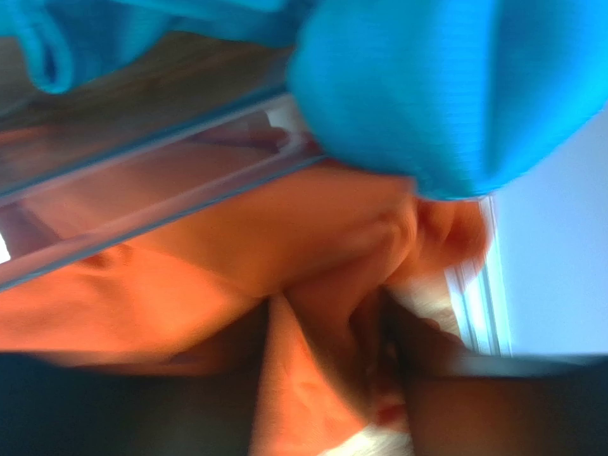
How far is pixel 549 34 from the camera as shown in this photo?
80 mm

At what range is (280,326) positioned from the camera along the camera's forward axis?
9.8 cm

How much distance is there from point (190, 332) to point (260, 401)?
7.9 centimetres

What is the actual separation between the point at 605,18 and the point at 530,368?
8.7 centimetres

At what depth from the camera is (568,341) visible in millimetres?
261

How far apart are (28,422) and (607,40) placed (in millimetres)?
112

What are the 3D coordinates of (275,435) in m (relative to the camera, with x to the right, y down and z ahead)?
(-0.006, 0.045, 0.089)

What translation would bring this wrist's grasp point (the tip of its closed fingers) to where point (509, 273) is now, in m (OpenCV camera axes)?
(0.120, 0.012, 0.100)

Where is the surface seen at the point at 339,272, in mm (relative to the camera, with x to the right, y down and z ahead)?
(10, 12, 110)

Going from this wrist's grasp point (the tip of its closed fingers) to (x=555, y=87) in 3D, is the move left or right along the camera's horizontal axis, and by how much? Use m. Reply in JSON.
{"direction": "right", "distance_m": 0.044}

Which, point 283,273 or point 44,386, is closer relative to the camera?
point 44,386

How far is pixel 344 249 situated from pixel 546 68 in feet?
0.20

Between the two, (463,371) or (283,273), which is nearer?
(463,371)

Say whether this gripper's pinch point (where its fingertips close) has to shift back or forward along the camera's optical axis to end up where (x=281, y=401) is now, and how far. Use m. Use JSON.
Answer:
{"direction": "back", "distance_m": 0.051}

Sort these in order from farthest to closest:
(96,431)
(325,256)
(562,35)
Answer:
(325,256)
(562,35)
(96,431)

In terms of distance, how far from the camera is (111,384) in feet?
0.11

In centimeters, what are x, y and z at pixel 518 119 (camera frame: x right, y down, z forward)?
(4.6, -2.4, 8.5)

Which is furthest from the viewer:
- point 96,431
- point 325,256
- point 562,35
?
point 325,256

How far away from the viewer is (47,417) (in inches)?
1.26

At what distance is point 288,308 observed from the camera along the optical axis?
10.8 centimetres

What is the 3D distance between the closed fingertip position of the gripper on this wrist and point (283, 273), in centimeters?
3.9

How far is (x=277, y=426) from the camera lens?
91mm

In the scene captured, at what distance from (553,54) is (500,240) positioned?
0.18m

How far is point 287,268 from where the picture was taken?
113mm

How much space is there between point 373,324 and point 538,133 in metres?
0.06

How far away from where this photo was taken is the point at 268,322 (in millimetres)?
95
